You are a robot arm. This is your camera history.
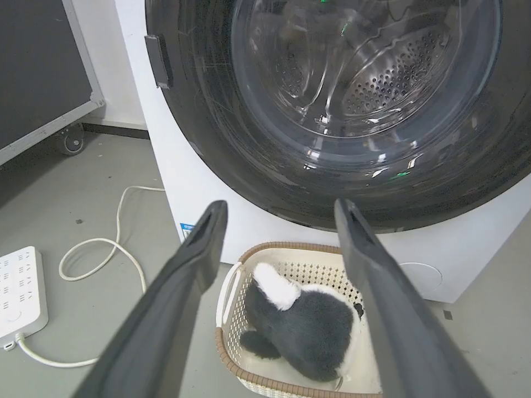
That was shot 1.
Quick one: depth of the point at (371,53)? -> That's 333 mm.
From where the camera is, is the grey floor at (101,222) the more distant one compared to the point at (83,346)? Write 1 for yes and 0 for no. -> 1
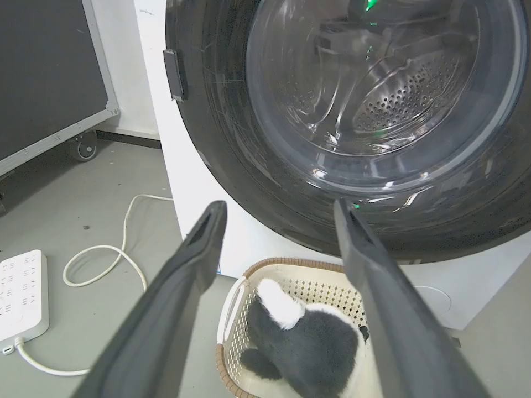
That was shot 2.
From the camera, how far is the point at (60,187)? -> It's about 987 mm away.
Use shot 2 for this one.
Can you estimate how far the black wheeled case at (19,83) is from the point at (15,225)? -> They're about 410 mm apart.
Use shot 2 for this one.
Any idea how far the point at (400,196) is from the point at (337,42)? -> About 221 mm apart.
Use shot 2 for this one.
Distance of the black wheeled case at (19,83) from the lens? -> The black wheeled case at (19,83) sits about 773 mm away.
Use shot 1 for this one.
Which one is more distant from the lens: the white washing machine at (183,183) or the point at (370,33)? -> My answer is the white washing machine at (183,183).
